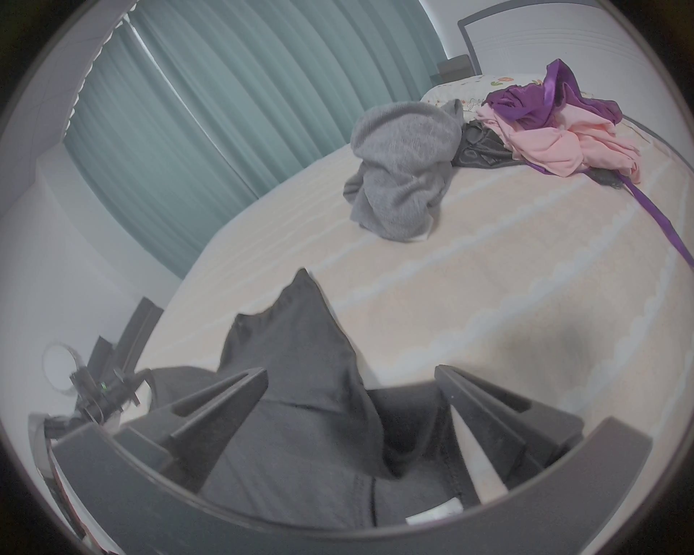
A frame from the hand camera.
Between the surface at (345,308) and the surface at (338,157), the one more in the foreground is the surface at (345,308).
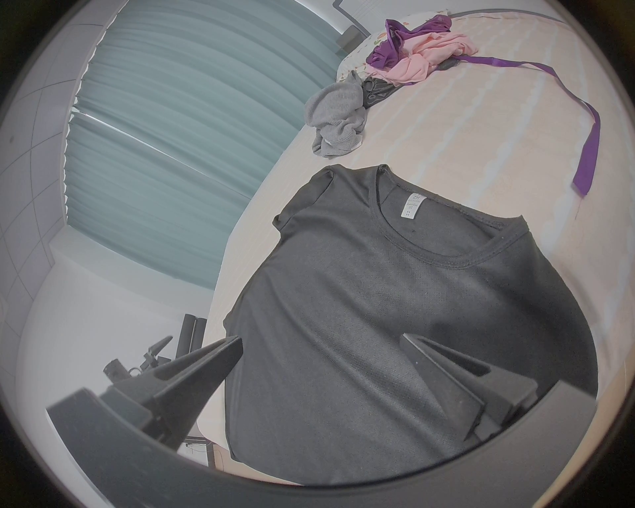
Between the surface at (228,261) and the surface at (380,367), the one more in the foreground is the surface at (380,367).
